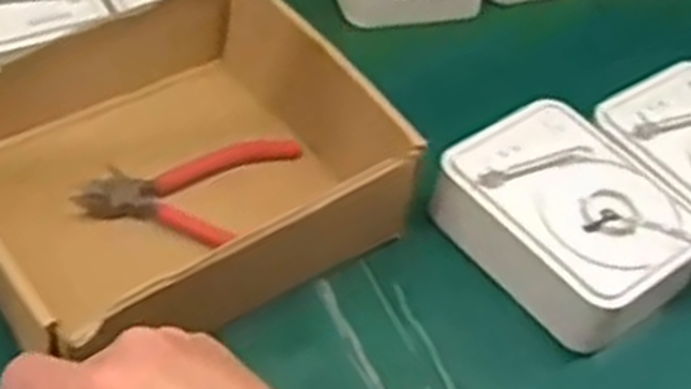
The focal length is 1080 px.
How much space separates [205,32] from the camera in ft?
2.10

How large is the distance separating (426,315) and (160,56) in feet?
0.70

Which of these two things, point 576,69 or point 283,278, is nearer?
point 283,278

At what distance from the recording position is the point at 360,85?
1.882ft

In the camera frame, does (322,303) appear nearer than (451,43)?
Yes

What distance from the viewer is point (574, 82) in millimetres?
1033

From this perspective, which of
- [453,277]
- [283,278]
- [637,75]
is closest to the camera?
[283,278]

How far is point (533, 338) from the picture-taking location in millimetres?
568

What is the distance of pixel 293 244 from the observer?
0.53 meters

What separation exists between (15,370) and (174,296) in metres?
0.09

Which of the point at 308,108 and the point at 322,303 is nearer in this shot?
the point at 322,303

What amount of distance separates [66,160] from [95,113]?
32mm

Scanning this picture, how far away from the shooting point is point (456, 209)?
1.920ft

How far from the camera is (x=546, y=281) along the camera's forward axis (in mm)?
551

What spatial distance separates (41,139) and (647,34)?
618 mm

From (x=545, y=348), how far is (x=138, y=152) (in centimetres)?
24.8

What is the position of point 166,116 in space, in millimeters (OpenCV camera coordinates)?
(-103, -45, 614)

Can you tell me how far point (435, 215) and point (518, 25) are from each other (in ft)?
1.54

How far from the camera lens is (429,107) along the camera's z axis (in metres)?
1.04

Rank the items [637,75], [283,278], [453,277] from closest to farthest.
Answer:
[283,278], [453,277], [637,75]

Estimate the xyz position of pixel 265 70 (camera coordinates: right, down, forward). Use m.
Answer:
(-0.047, -0.073, 0.633)

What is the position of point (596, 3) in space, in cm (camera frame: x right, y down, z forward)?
(22.9, -17.4, 100.0)

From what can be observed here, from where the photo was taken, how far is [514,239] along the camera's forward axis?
55.8cm
